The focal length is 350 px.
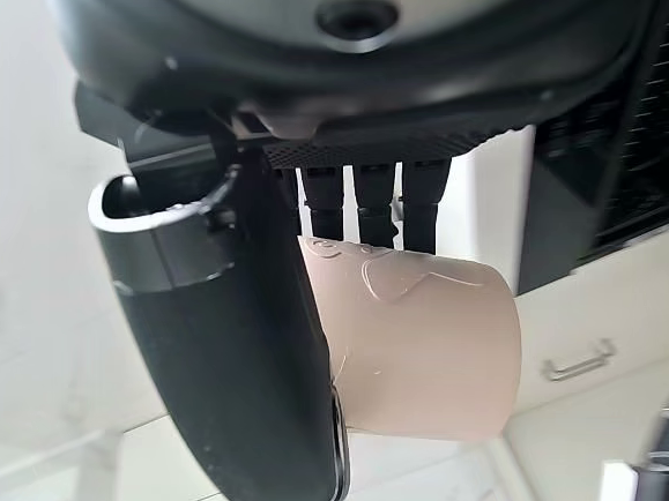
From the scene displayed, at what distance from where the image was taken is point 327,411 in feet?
0.288

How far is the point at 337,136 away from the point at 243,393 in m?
0.056

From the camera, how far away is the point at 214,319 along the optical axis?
67 mm

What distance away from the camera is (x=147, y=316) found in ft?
0.217

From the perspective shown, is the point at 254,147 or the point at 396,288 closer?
the point at 254,147

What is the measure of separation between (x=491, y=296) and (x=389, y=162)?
0.199 feet

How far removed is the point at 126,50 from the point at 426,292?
101mm

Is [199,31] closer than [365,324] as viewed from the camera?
Yes

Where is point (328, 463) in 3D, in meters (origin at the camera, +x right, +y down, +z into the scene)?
(-0.002, 0.055, 0.089)

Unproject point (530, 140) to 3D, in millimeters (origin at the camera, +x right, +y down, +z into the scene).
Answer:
(142, -80, 258)

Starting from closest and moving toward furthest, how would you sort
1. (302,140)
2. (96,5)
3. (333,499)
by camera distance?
(96,5), (302,140), (333,499)

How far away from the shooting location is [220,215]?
0.059 metres

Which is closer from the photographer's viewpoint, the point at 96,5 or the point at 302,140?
the point at 96,5

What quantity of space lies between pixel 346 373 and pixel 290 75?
0.275 feet

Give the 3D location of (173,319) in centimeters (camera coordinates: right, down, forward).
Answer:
(-3.1, 1.3, 6.6)

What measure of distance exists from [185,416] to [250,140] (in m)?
0.061

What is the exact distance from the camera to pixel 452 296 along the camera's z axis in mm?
119

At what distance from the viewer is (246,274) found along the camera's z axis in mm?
65

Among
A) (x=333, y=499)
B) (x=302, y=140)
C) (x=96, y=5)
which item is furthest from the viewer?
(x=333, y=499)

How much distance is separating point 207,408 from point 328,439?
1.29 inches

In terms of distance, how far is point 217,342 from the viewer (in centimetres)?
6.9

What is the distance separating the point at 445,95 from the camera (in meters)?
0.057

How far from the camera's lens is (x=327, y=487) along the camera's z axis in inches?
3.59
